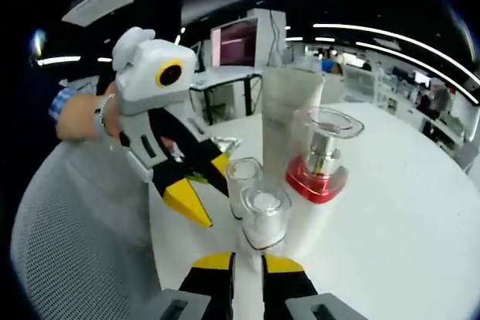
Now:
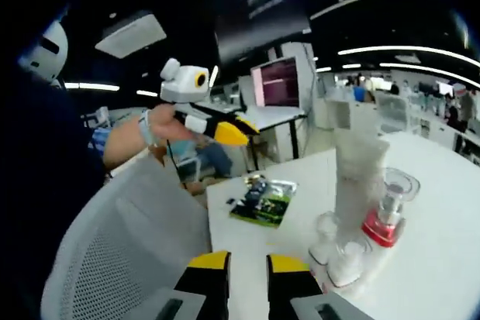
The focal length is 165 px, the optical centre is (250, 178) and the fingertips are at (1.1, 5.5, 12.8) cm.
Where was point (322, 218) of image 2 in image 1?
[238, 163]
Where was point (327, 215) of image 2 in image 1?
[245, 161]
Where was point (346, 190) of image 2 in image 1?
[273, 136]
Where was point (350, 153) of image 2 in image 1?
[278, 89]
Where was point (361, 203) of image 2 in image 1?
[287, 149]
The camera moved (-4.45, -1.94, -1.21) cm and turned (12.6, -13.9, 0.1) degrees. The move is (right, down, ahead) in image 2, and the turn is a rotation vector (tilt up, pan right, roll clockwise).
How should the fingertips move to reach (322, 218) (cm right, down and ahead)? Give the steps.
In image 1: (238, 163)
Lens distortion: too large to triangulate
Depth by eye ≈ 13.8 cm
Right of the camera ≈ 6.5 cm
Down from the camera ≈ 3.7 cm
Offset = (right, down, depth) - fingertips = (6.5, 3.7, 13.8) - (1.1, 5.5, 12.8) = (5.4, -1.8, 1.0) cm
Is that point where the fingertips would close? no
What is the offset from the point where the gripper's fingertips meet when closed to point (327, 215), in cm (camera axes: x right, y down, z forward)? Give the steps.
In image 1: (245, 161)
Lens distortion: too large to triangulate
Depth by eye ≈ 13.8 cm
Right of the camera ≈ 7.1 cm
Down from the camera ≈ 3.5 cm
Offset = (right, down, depth) - fingertips = (7.1, 3.5, 13.8) - (1.1, 5.5, 12.8) = (6.0, -2.0, 1.0) cm
Is that point where the fingertips would close? no
